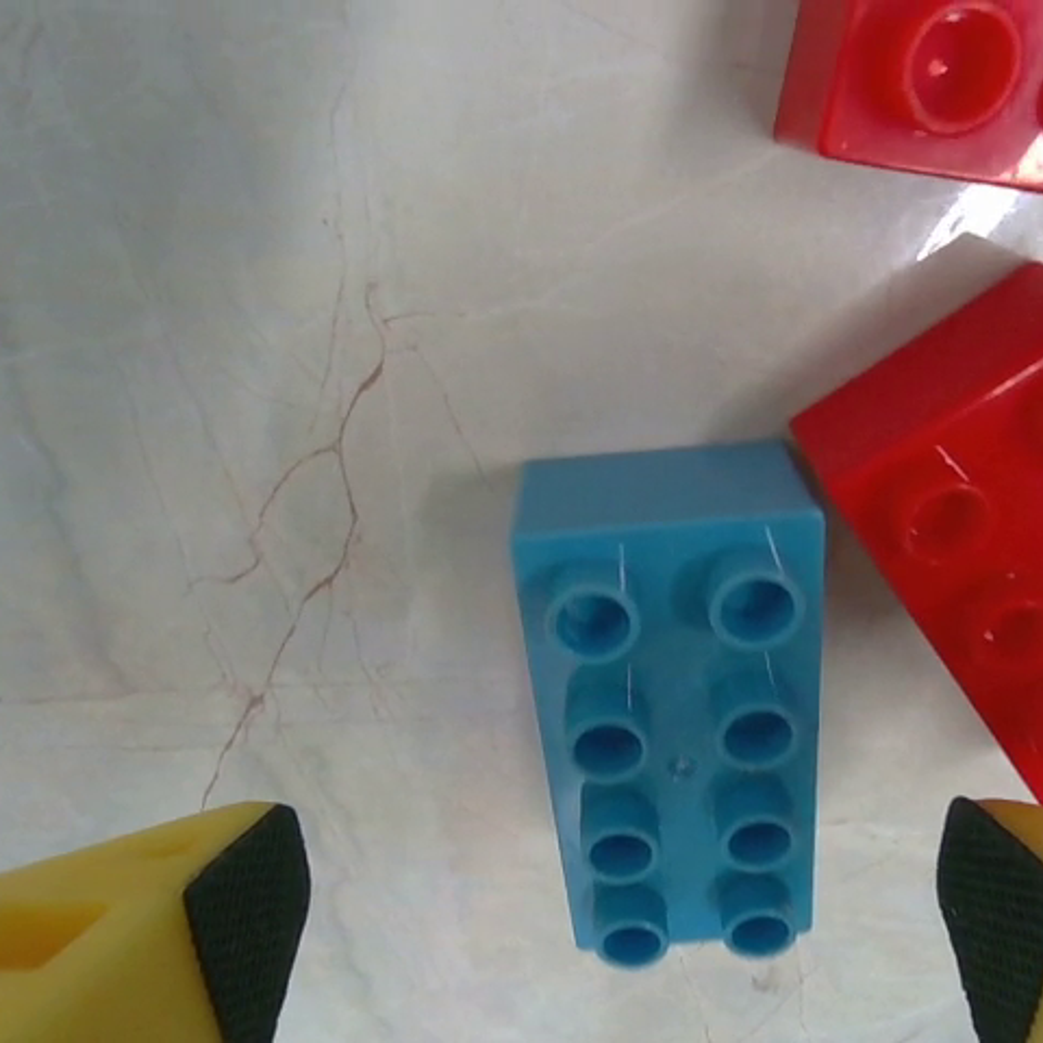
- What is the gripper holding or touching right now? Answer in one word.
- nothing
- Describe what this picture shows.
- A blue toy brick and two partly visible red ones sit on a pale, marble-like surface, with yellow gripper fingers with black pads at the bottom corners.
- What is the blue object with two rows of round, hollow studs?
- a toy building brick
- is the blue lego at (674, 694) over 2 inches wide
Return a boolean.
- False
